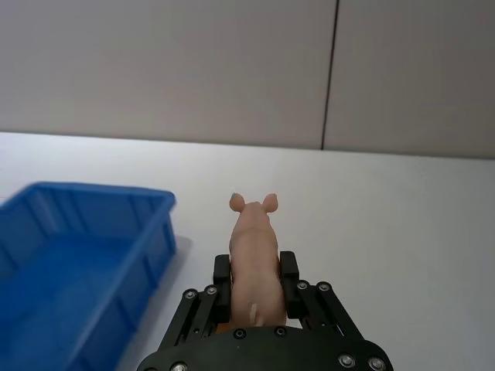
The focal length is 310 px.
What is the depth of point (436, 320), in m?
0.27
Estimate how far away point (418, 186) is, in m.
0.43
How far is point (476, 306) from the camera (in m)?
0.28
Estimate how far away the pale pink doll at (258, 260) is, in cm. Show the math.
Physical size ≈ 2.6 cm
Endpoints: (230, 260), (278, 260)
Apparent size = 278 - 230 = 48 px
Depth = focal length * physical size / apparent size = 310 * 2.6 / 48 = 16.8 cm
